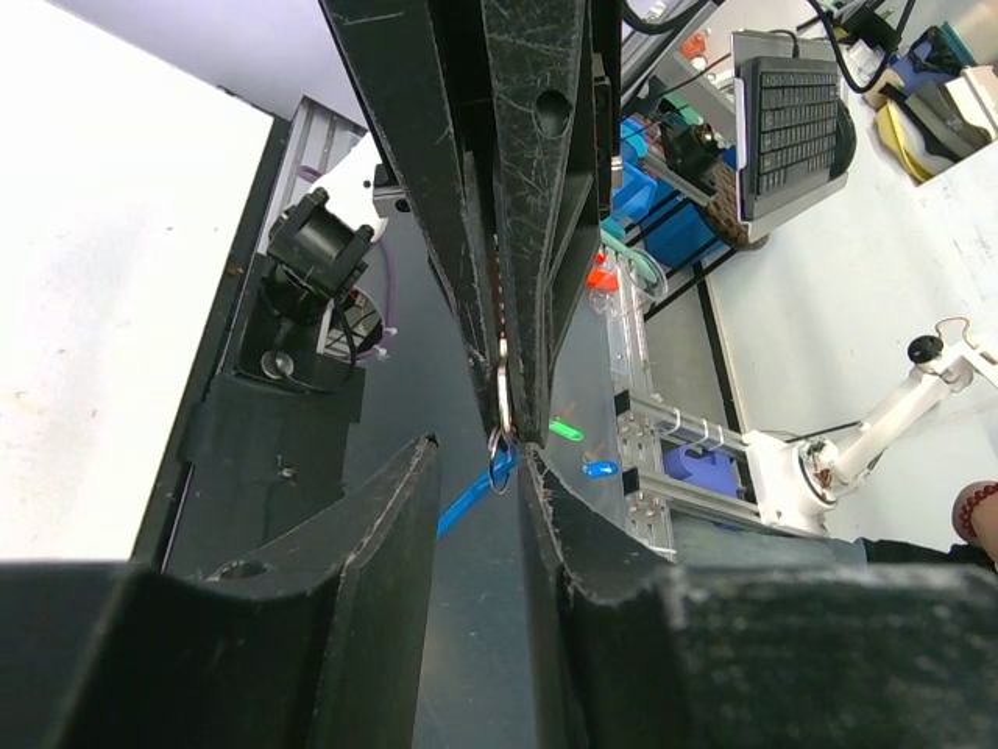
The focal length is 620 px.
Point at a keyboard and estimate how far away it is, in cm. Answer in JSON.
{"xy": [791, 94], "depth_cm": 62.3}
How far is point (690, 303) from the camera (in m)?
2.762
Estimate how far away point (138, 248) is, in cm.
55.3
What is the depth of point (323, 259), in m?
0.509
